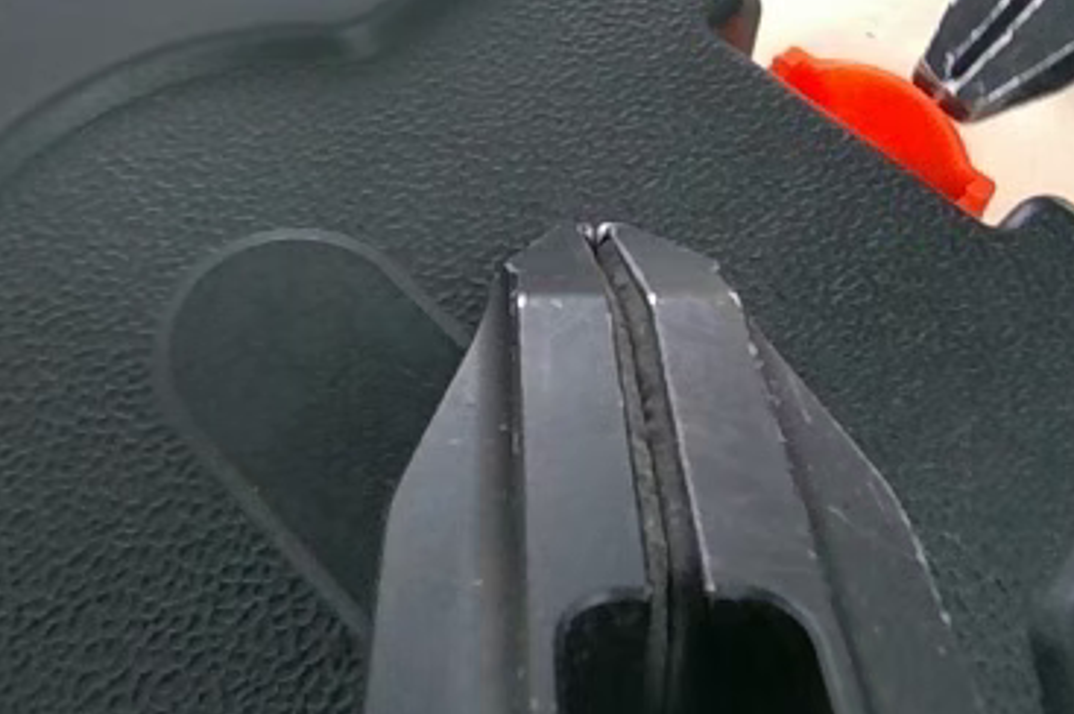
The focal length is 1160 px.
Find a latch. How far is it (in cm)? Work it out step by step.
Pixel: (867, 103)
Edge pixels: (792, 47), (993, 184)
Size in pixels = √((993 − 792)² + (184 − 47)²) = 243 px
Actual size ≈ 2.7 cm
Depth = focal length × actual size ÷ size in pixels = 1160 × 2.7 ÷ 243 = 12.9 cm
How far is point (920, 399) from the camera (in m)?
0.105
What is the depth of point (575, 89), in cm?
12.2
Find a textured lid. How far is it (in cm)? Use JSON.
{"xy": [7, 264], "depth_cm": 10.5}
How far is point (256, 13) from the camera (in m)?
0.120
